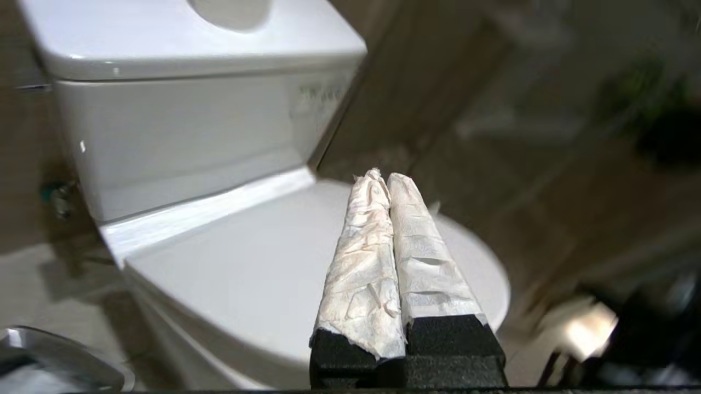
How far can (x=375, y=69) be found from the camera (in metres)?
0.981

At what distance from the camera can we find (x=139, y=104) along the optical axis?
40.9 centimetres

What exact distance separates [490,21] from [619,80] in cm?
55.1

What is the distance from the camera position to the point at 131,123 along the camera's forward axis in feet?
1.388

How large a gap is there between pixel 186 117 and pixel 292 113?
18.0 cm

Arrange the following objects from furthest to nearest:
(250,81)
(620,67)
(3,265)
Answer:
(620,67), (3,265), (250,81)

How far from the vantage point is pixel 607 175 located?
1311 mm

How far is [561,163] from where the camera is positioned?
1425 mm

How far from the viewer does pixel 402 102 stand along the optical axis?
1.193 meters

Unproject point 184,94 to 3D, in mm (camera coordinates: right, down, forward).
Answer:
(-207, -129, 436)

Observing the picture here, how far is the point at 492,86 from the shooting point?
1.037 metres

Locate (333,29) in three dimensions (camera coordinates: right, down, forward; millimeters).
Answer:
(-31, -274, 572)

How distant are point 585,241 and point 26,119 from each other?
5.681 feet

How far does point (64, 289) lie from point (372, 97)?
0.922 meters

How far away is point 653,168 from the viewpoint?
119.7 cm

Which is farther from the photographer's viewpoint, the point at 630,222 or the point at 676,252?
the point at 630,222

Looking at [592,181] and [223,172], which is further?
[592,181]

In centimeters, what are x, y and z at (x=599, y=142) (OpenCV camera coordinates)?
(90.8, -21.1, 130.0)

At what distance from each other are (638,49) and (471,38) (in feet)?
1.872

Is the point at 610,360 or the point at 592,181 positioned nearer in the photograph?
the point at 610,360

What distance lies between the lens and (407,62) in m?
1.023

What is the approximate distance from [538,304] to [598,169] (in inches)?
22.40

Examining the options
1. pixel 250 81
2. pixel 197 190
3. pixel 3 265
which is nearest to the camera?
pixel 250 81
